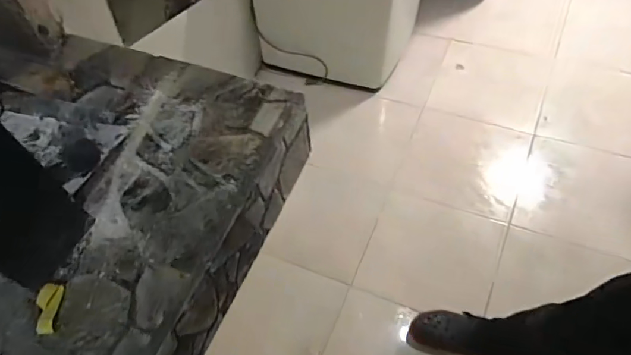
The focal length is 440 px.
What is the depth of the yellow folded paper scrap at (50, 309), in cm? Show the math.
Endpoints: (54, 283), (39, 335)
Physical span ≈ 4.2 cm
Span in pixels = sqrt((54 - 39)^2 + (335 - 283)^2) = 54 px
Distance from the camera = focal length * physical span / span in pixels = 440 * 4.2 / 54 = 34.2 cm
